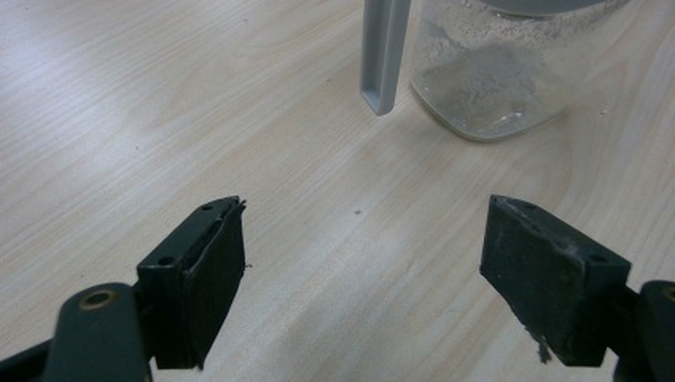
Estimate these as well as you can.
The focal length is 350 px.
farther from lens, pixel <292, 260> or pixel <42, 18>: Pixel <42, 18>.
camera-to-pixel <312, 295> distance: 0.144 m.
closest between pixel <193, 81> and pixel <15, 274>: Pixel <15, 274>.
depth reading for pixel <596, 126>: 0.170 m.
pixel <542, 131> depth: 0.173 m.
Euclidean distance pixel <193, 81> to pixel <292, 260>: 0.150 m.
